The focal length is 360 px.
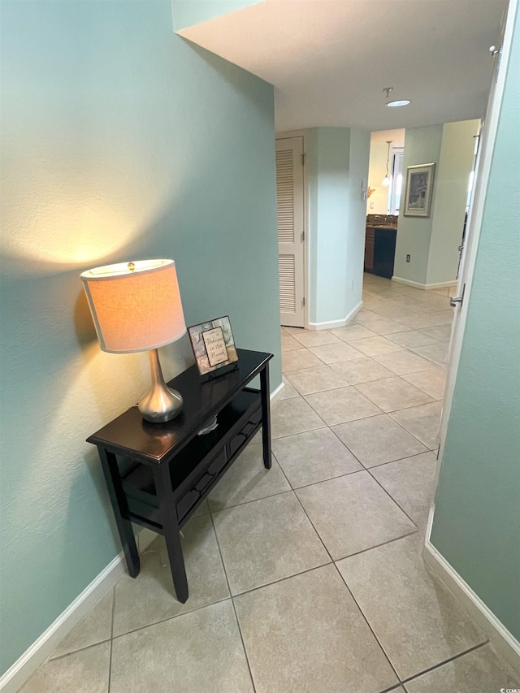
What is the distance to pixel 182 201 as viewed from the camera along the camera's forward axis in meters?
1.62

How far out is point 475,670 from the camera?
119 cm

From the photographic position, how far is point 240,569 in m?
1.55

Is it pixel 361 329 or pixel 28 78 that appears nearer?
pixel 28 78

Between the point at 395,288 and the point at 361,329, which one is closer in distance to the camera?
the point at 361,329

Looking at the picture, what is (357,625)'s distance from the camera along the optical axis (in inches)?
52.4

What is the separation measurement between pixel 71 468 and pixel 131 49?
150 centimetres

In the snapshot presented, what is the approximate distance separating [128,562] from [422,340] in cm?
341

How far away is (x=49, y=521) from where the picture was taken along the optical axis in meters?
1.22

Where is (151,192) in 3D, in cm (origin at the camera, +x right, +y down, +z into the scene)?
(-43, -61, 146)

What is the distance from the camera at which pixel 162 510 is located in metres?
1.27

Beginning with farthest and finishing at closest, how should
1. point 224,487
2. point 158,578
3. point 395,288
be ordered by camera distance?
point 395,288 → point 224,487 → point 158,578

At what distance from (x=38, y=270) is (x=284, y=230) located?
10.4 ft

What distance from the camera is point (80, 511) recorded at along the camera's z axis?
1331mm

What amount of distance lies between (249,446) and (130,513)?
3.38 ft

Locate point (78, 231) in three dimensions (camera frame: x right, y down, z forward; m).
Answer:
(-0.59, -0.38, 1.19)

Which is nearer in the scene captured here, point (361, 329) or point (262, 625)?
point (262, 625)

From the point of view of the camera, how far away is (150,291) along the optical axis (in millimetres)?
1118

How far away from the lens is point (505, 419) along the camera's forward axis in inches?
43.3

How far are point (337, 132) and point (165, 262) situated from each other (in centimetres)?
309

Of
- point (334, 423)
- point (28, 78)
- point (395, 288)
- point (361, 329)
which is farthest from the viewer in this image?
point (395, 288)

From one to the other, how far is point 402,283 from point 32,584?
234 inches

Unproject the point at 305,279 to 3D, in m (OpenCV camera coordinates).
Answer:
(0.50, -0.74, 4.02)
